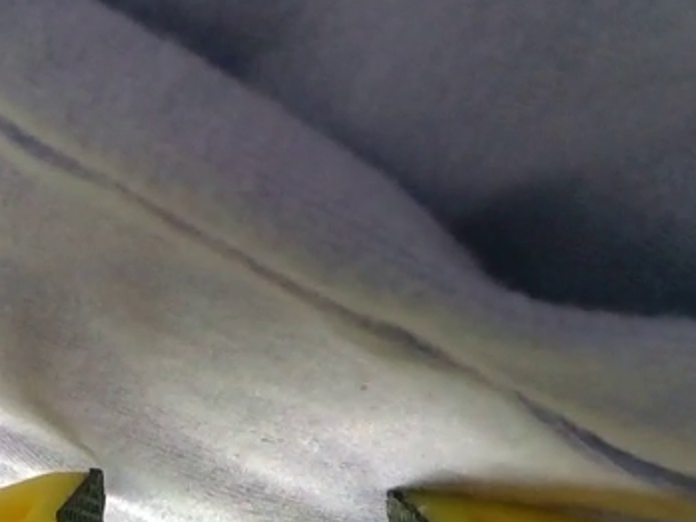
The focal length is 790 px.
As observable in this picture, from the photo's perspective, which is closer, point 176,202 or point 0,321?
point 176,202

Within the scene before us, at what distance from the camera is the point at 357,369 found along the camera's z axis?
76mm

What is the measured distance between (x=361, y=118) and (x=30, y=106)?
2.9cm

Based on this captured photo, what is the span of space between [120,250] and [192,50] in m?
0.02

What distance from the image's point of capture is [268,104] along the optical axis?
6.4cm

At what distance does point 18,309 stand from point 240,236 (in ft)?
0.13

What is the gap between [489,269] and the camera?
2.79 inches

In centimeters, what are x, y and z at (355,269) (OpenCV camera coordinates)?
(0.1, 0.1, 6.7)

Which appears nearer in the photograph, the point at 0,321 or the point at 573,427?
the point at 573,427

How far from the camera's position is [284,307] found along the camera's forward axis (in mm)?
75

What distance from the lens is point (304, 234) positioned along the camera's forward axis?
6.7cm

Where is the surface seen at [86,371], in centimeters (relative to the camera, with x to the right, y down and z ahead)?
(-3.2, 1.4, 9.4)

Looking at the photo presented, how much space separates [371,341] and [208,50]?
1.18 inches

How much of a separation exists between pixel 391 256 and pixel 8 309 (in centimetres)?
5.2

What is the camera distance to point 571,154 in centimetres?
6.3

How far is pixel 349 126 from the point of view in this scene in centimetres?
6.5

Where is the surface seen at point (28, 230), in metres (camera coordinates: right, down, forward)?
(-0.034, -0.003, 0.081)

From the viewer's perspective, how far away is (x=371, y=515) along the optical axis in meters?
0.09

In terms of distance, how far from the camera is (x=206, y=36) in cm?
6.4
